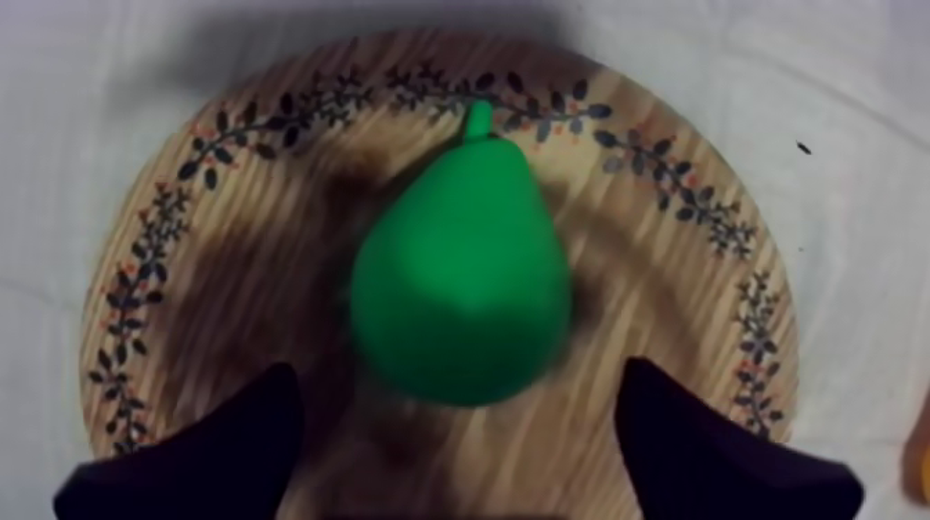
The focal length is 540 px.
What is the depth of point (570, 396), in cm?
20.2
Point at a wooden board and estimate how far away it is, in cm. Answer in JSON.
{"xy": [266, 184], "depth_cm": 17.4}
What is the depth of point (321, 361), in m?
0.190
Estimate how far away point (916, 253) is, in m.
0.217
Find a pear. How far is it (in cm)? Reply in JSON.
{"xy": [460, 291], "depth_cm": 13.5}
